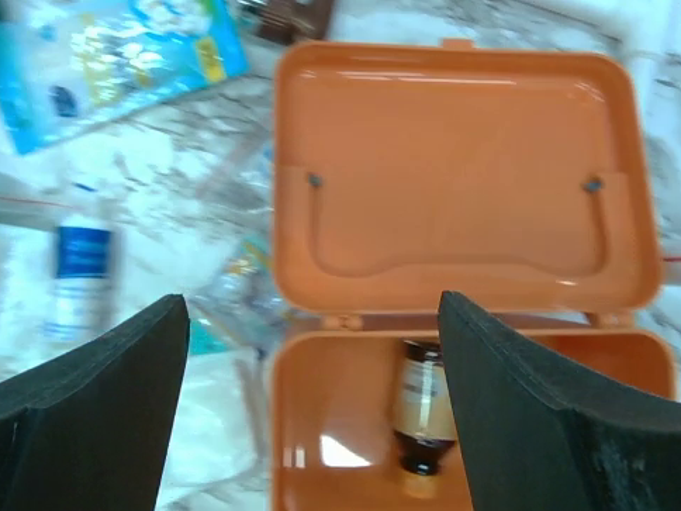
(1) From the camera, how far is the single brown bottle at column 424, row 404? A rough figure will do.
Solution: Roughly 36 centimetres.
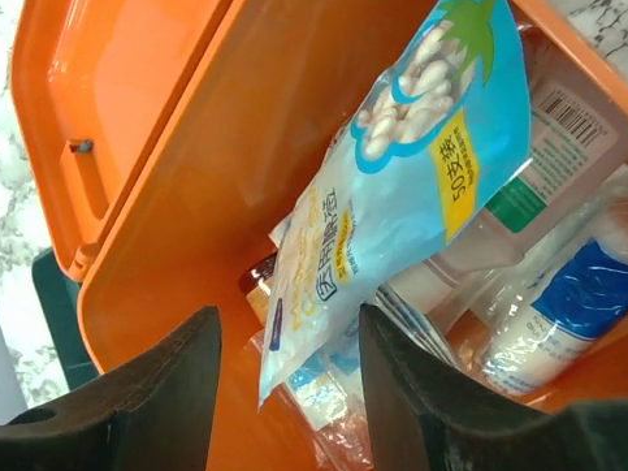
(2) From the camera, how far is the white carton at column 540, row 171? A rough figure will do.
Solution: Roughly 17 centimetres.
